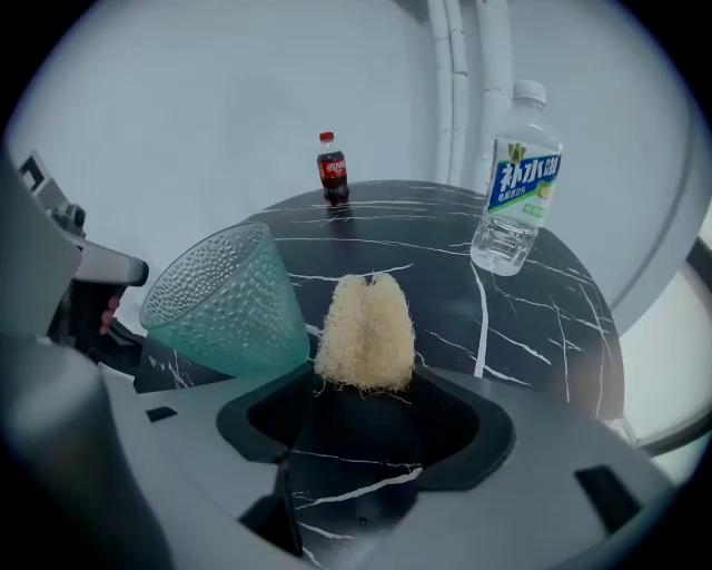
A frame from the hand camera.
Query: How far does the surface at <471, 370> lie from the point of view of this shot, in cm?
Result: 10.2
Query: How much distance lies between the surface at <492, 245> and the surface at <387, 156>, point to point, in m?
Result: 0.756
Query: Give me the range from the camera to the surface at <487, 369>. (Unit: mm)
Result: 99
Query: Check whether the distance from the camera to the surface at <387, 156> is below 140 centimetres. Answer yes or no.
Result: yes
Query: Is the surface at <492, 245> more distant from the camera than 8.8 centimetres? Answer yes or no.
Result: yes
